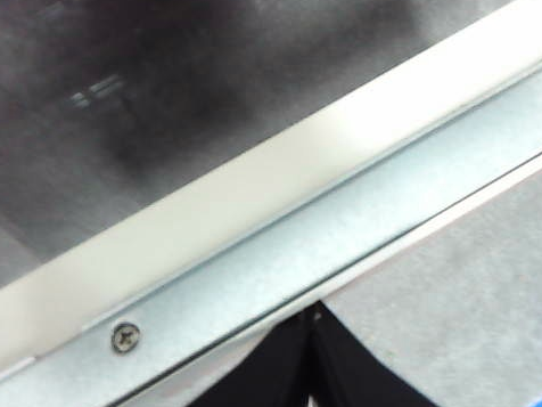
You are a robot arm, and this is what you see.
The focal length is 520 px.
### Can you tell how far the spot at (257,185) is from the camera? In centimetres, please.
The spot at (257,185) sits about 14.5 centimetres away.

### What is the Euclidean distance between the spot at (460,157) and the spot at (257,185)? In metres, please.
It comes to 0.056 metres.

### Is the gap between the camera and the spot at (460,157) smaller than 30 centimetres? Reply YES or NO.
YES

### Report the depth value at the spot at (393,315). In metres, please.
The depth is 0.272 metres.

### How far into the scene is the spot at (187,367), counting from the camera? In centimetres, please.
The camera is 13.0 centimetres from the spot at (187,367).

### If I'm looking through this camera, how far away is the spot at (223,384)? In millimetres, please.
It's about 89 millimetres away.

